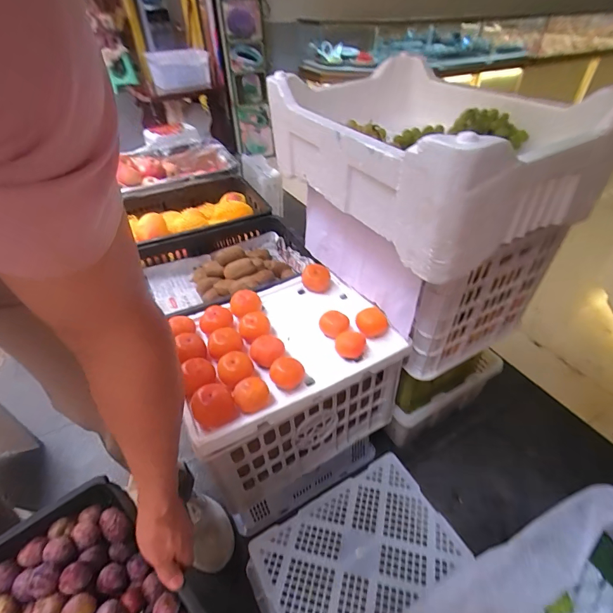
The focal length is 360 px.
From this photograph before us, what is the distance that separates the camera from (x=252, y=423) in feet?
1.838

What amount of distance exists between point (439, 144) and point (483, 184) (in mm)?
69

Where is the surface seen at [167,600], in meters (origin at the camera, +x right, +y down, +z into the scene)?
(-0.183, 0.390, 0.472)

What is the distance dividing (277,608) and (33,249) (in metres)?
0.658

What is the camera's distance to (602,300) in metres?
1.576

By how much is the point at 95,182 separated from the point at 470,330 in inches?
26.57

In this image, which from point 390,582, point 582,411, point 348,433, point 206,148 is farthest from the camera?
point 206,148

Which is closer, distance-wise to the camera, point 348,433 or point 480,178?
point 480,178

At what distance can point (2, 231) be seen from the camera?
7.71 inches

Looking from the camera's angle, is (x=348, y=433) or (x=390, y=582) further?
(x=348, y=433)

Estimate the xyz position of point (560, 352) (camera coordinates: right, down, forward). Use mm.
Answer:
(1020, 183, 1383)

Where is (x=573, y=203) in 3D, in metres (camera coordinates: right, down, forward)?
(0.398, -0.154, 0.519)

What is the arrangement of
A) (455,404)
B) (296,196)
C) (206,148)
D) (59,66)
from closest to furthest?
(59,66)
(455,404)
(206,148)
(296,196)

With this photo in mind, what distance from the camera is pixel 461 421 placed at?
1.020 meters

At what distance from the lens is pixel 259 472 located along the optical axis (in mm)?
687

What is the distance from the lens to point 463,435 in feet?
3.269

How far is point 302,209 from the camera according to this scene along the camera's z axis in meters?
2.508

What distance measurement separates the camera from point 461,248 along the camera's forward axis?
1.454 feet

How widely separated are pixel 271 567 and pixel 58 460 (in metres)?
0.779

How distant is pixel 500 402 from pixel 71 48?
119.8 centimetres

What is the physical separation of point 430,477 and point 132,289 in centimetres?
88.2

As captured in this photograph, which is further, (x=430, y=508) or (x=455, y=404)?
(x=455, y=404)

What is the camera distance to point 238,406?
0.578 meters
